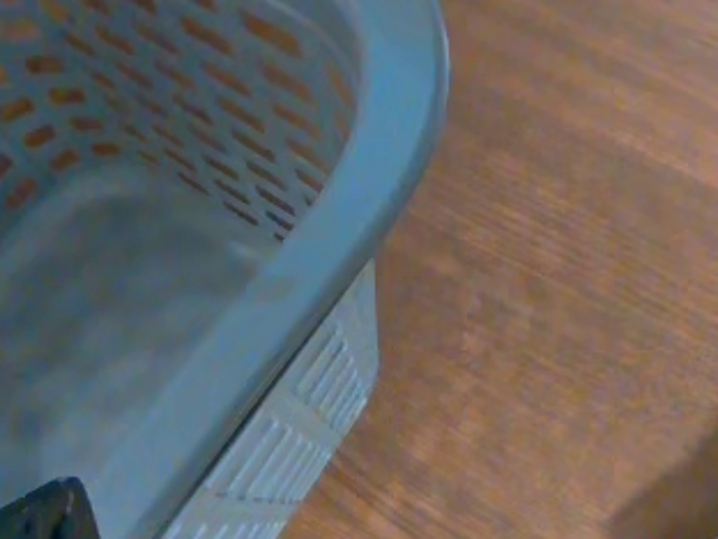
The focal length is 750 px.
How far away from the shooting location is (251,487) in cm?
26.5

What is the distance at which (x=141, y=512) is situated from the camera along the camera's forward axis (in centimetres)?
14.2

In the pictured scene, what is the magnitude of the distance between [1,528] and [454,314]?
37.3cm

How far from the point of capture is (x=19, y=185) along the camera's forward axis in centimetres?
45.8

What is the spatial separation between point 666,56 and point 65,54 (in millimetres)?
369

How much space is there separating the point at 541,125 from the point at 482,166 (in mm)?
50

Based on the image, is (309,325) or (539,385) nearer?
(309,325)

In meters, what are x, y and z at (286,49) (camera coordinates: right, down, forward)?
(-0.022, -0.069, 0.238)

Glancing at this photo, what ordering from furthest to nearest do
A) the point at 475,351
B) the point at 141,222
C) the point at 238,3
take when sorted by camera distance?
the point at 141,222
the point at 475,351
the point at 238,3

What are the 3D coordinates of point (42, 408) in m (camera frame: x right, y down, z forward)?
(-0.167, 0.075, 0.432)

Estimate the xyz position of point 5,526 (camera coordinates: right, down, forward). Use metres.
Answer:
(-0.036, 0.027, 0.085)

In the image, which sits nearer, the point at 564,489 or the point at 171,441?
the point at 171,441

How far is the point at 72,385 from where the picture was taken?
43.5cm

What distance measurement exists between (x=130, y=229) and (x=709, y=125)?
1.214ft

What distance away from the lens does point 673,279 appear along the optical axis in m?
0.429

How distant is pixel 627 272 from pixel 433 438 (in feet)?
0.498

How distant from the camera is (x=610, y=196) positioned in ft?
1.494

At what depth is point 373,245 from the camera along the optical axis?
0.519ft

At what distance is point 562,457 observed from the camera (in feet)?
1.321

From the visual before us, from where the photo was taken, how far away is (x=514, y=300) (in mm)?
441

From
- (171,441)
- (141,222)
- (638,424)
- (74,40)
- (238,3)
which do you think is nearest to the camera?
(171,441)

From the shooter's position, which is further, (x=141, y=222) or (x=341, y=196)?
(x=141, y=222)

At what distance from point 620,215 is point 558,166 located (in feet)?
0.168
